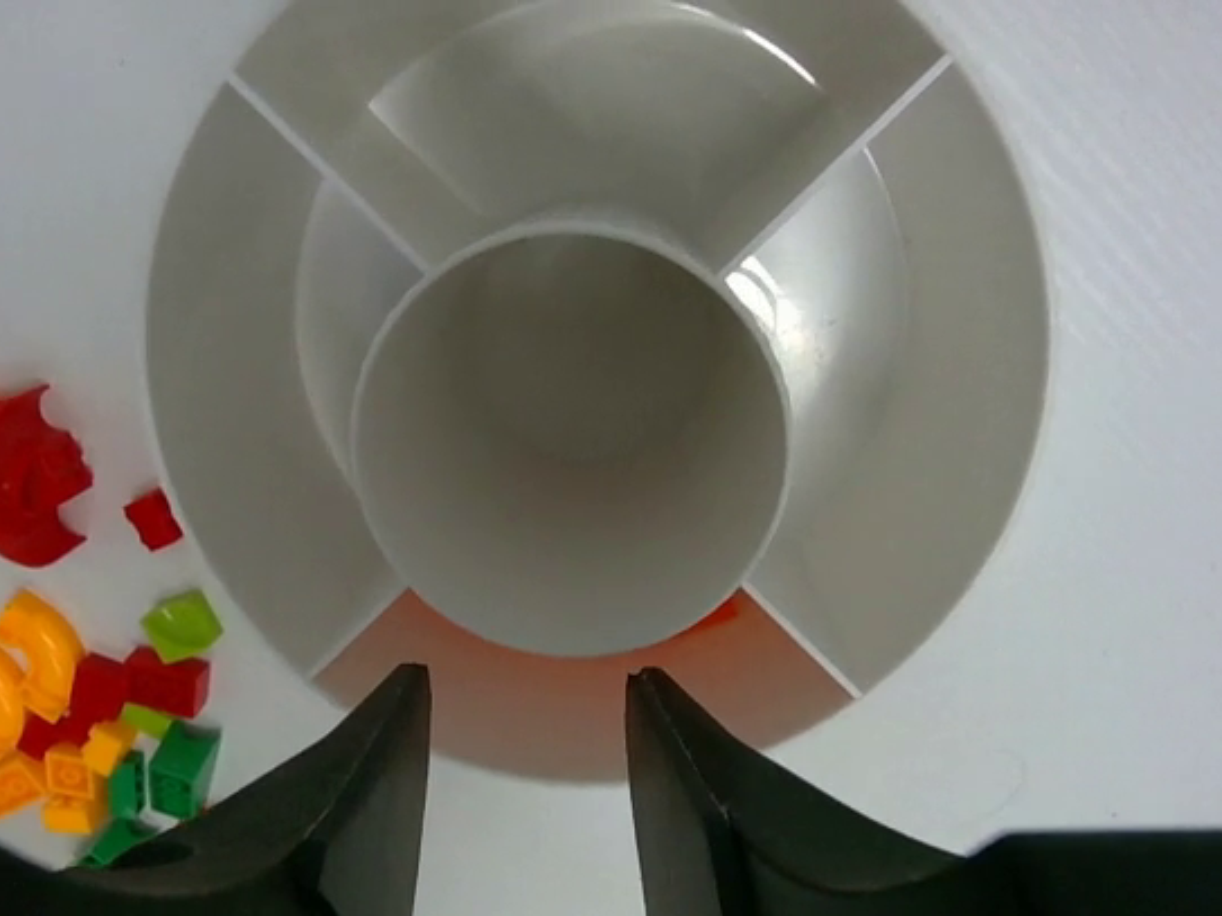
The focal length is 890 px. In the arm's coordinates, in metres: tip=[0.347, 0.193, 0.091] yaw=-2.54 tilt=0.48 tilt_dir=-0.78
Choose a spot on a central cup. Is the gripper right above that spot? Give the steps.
Central cup: pixel (572, 448)
Spot straight below the gripper: (566, 483)
Gap right in the image ~ 0.003 m
Gap up in the image ~ 0.017 m
Image right, in the arm's axes = (cos(yaw), sin(yaw)) = (cos(-2.54), sin(-2.54)) = (-0.824, -0.566)
Image up, in the arm's axes = (-sin(yaw), cos(yaw)) = (0.566, -0.824)
Move = gap right * image right + gap up * image up = 0.003 * (-0.824, -0.566) + 0.017 * (0.566, -0.824) = (0.007, -0.016) m
New position = tip + move = (0.347, 0.193) + (0.007, -0.016) = (0.354, 0.177) m
Distance to move = sqrt(0.007**2 + (-0.016)**2) = 0.017 m
Lined up (within 0.02 m)? 0.017 < 0.02, so yes
